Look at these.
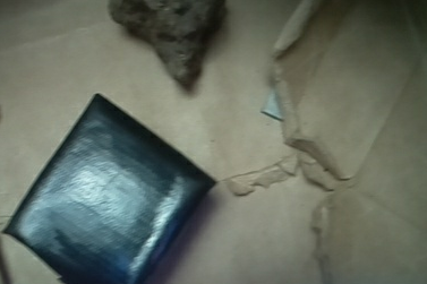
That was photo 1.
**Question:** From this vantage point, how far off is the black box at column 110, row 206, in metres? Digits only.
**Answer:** 0.100

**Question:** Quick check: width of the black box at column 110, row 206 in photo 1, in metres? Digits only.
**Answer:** 0.040

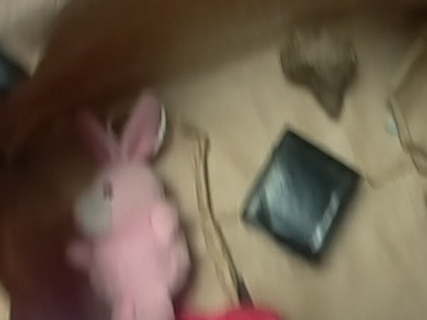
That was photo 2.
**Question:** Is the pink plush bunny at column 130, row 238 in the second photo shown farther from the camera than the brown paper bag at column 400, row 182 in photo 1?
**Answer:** Yes.

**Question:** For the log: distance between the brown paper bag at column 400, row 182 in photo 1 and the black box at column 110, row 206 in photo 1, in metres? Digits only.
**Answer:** 0.094

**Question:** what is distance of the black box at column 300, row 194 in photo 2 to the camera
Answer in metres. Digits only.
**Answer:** 0.210

